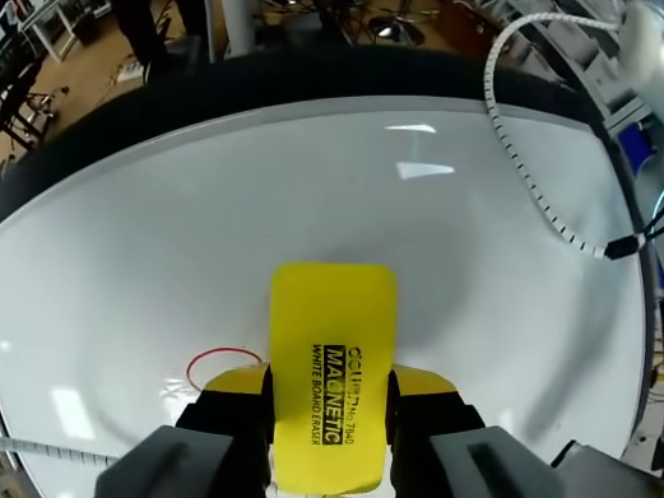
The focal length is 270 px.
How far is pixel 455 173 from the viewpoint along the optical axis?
6.61 inches

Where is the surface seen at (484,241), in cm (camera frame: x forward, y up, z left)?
(16.0, 0.5, -10.3)

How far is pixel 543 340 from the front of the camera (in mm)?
150

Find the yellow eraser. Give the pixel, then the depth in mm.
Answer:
[333, 315], 97 mm

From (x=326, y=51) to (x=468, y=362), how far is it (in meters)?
0.254

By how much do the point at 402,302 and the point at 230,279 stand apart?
0.314 feet

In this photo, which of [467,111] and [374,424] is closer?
[374,424]

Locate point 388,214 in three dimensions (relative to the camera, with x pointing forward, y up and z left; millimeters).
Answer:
(156, 20, -33)

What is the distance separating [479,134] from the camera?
0.180 m

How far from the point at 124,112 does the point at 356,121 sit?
195 mm

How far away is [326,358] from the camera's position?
91 mm

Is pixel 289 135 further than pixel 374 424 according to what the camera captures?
Yes

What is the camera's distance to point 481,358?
14.3cm

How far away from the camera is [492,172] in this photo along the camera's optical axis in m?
0.173

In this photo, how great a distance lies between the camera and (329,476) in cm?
7.8

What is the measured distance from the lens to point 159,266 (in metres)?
0.135

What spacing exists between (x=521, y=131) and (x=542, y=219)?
0.089 meters

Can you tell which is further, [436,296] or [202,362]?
[436,296]
